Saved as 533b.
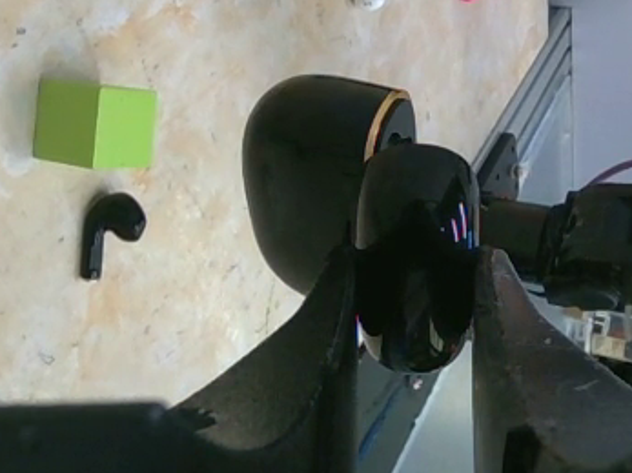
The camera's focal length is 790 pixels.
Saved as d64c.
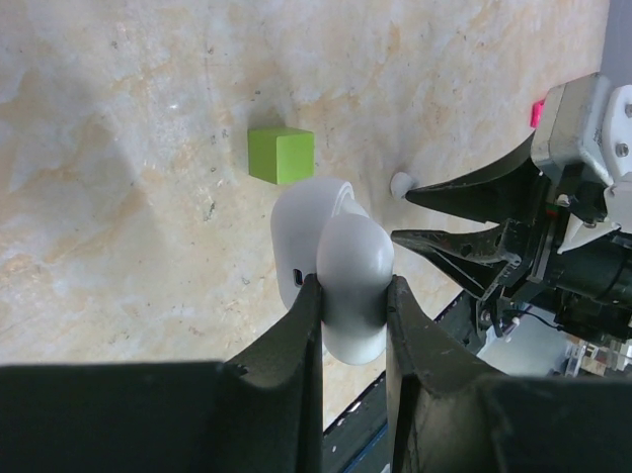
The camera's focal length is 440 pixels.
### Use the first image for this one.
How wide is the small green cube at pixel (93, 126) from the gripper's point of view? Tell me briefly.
About 25 mm, judging by the image.

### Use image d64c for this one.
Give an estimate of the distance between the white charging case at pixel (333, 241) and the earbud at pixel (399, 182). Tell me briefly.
My estimate is 219 mm.

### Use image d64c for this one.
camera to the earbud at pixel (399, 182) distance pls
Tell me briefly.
That's 337 mm.

